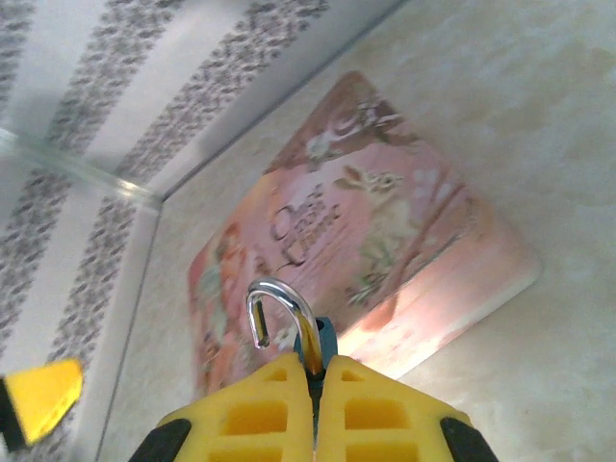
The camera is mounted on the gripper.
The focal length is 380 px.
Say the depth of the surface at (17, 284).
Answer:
66.0cm
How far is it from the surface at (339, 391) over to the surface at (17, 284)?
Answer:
78.5cm
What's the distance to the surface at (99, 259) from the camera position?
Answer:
76.4cm
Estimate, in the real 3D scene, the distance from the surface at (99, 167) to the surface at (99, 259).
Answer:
19.3cm
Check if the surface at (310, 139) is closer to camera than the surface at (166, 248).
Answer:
Yes
